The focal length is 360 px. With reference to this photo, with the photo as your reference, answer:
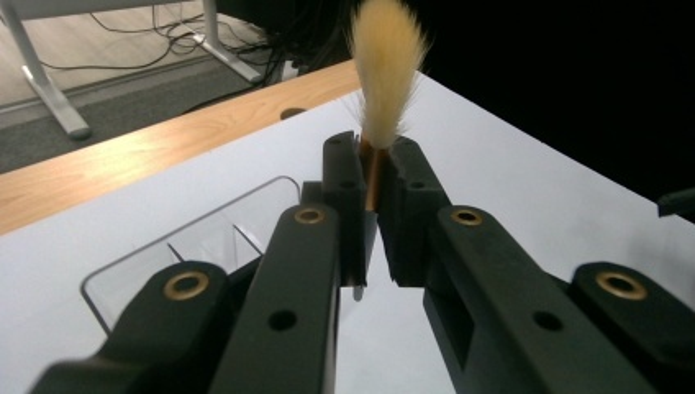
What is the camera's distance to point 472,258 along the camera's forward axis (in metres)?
0.066

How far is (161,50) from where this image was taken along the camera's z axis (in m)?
1.719

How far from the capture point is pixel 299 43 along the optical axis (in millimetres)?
1799

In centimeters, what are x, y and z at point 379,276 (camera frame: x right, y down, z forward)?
(2.8, 7.1, 31.8)

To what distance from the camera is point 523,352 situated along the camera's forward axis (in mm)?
48

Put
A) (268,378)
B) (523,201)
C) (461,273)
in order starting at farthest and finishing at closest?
(523,201) → (461,273) → (268,378)

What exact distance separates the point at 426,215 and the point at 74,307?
0.283m

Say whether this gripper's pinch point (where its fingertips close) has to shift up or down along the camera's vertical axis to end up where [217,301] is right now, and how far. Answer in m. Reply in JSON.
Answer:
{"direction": "down", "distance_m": 0.022}

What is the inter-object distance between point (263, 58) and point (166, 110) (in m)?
0.631

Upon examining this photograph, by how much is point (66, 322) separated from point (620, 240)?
542 mm

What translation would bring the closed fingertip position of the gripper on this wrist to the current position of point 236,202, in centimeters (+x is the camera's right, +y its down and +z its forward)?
(-7.3, 0.8, 11.1)

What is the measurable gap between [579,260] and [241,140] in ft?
1.299

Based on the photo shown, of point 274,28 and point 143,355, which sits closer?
point 143,355

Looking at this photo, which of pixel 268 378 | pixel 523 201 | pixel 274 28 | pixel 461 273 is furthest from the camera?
pixel 274 28

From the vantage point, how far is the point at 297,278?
61mm

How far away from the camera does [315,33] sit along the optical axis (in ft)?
5.687

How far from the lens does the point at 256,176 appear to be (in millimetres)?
377

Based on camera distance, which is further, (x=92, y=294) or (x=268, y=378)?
(x=92, y=294)

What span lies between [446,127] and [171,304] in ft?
1.632

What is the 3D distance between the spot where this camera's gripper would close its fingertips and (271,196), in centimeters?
14.3

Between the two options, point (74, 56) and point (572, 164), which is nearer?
point (572, 164)

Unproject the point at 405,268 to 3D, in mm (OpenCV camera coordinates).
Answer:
(15, 19, 94)

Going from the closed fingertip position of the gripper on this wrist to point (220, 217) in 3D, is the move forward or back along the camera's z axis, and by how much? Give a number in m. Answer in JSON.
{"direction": "forward", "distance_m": 0.107}

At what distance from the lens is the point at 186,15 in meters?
2.004

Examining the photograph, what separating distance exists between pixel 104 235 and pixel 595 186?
570mm

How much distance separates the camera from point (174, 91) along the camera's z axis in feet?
5.005

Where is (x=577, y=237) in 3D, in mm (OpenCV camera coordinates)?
(261, 45, 401)
